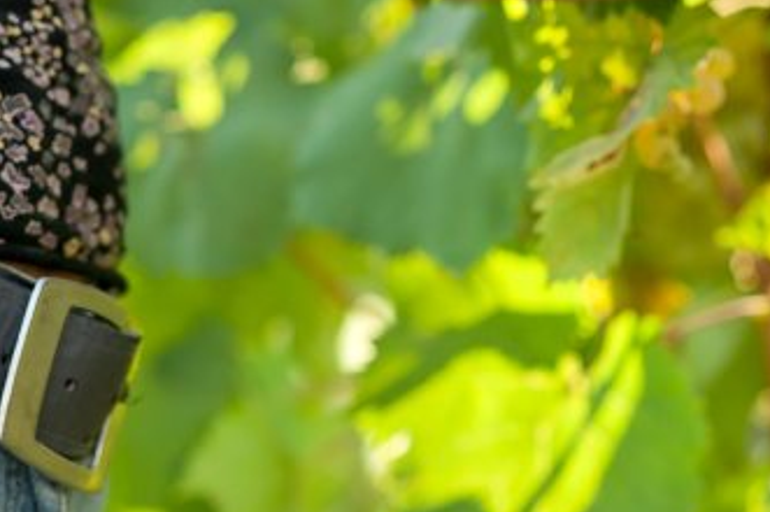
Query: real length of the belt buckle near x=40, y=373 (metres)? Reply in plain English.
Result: Probably 0.07 m.
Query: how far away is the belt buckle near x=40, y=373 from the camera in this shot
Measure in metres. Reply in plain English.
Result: About 1.30 m.
